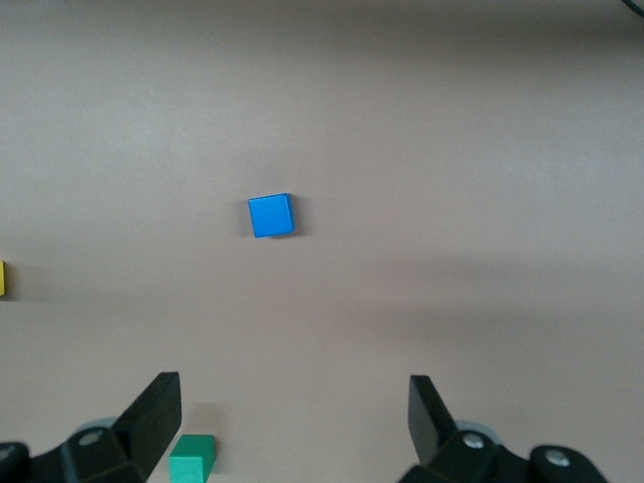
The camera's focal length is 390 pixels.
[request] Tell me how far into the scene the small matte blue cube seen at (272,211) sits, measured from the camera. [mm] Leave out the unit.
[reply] 492
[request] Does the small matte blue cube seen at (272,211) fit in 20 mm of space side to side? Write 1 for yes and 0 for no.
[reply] 0
